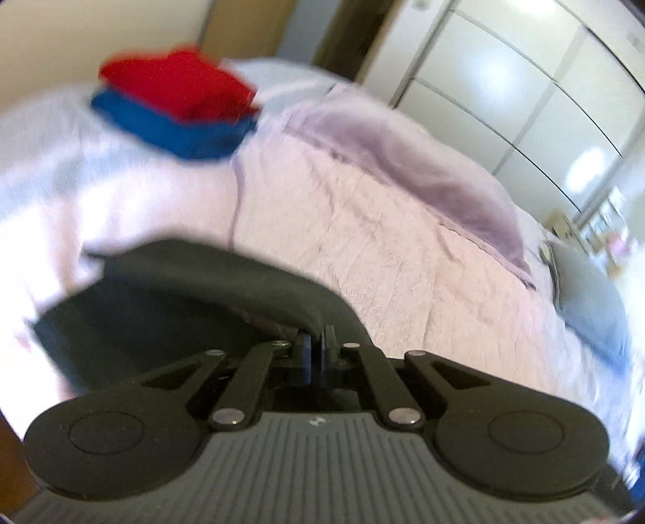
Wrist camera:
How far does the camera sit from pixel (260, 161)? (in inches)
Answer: 19.1 in
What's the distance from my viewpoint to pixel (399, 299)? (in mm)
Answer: 398 mm
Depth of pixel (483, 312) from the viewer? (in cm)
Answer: 47.3 cm
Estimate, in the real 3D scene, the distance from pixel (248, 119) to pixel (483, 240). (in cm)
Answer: 59.7 cm
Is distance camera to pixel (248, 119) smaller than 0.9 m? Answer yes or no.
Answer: Yes
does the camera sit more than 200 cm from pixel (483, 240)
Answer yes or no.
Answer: No
